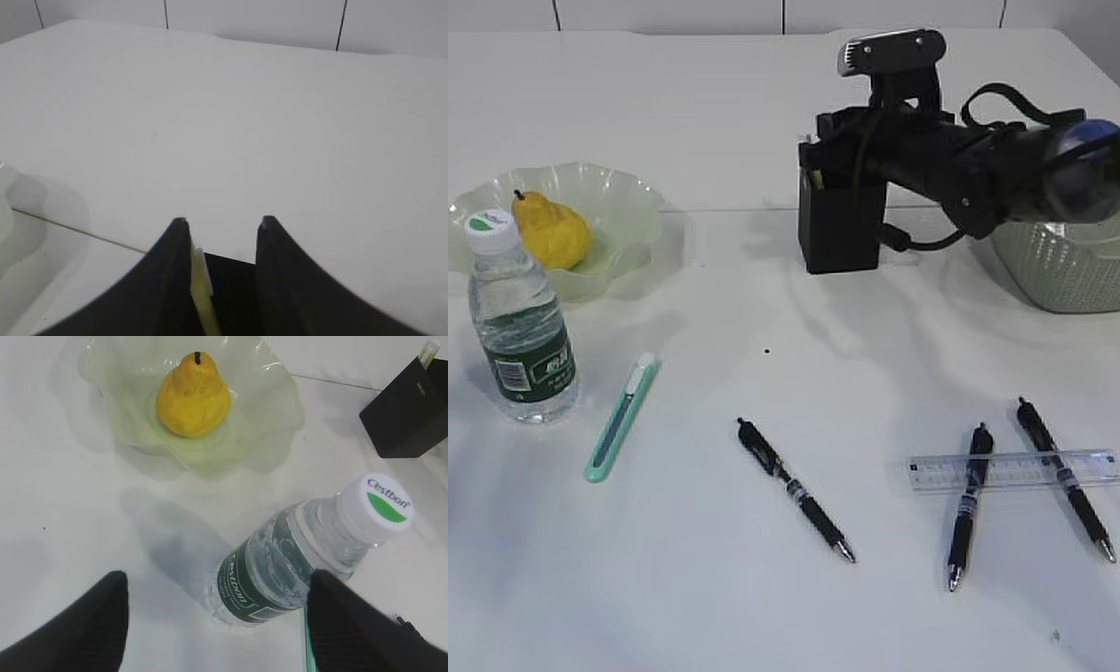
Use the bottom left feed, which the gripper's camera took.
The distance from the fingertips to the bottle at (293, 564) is 0.095 m.
